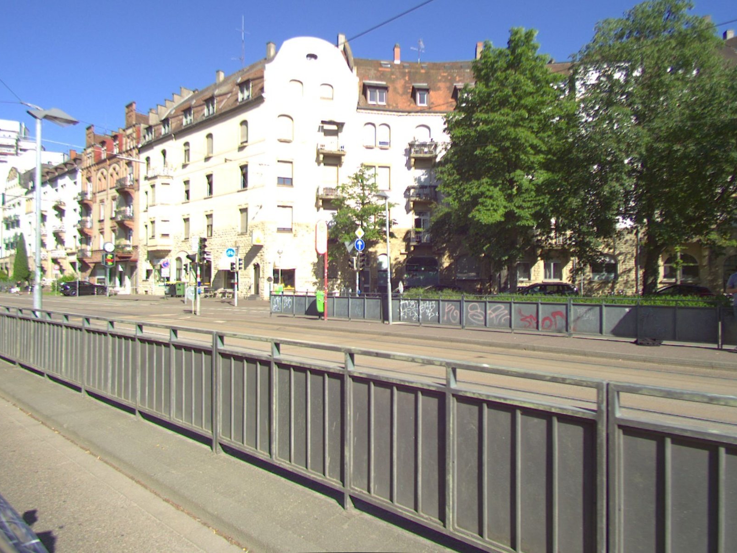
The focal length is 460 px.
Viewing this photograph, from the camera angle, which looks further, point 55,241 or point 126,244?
point 55,241

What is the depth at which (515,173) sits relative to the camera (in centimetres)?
2113

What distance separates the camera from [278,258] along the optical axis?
34.7 meters

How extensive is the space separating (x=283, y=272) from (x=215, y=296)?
24.3 feet

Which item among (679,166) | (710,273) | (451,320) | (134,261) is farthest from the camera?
(134,261)

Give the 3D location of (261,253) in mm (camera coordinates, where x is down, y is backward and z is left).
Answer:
(-1674, -34830, 8173)

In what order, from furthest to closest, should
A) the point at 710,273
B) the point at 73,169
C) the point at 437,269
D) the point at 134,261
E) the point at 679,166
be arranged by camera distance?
the point at 73,169 → the point at 134,261 → the point at 437,269 → the point at 710,273 → the point at 679,166

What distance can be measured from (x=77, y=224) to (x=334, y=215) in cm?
4137

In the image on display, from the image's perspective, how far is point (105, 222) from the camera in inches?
2103

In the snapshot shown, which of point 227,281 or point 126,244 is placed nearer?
point 227,281

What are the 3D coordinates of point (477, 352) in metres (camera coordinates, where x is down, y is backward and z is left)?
(1.60, -10.06, -2.36)

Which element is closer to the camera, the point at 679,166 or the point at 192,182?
the point at 679,166

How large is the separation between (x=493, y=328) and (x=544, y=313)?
141cm

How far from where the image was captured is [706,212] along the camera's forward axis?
19236 mm

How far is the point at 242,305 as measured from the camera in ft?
105

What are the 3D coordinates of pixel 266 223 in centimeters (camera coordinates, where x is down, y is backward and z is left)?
(-388, -3471, 774)

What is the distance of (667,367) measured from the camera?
818 cm

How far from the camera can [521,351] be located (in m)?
9.97

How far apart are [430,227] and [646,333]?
2316 centimetres

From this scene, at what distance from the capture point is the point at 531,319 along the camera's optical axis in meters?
11.7

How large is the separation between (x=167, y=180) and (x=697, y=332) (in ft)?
143

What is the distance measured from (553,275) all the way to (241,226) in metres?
25.3

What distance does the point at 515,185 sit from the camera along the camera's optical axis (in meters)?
23.1
